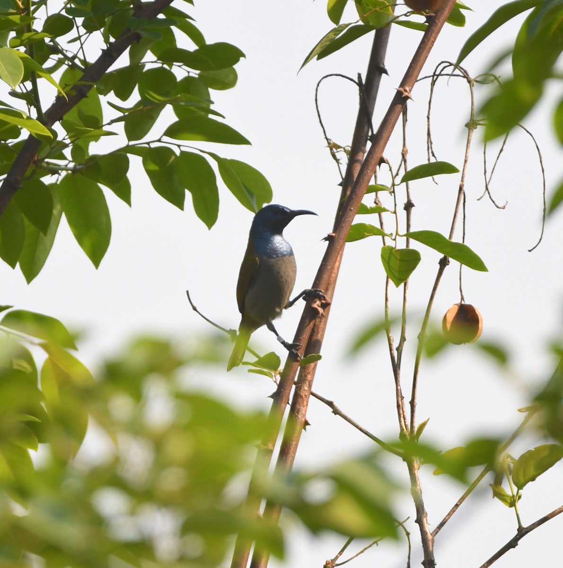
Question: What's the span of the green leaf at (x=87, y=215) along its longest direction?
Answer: Around 7 centimeters.

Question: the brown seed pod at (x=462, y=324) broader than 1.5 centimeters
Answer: Yep.

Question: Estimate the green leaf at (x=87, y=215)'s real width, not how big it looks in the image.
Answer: Around 3 centimeters.

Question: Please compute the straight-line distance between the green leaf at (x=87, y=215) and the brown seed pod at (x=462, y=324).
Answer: Around 28 centimeters.

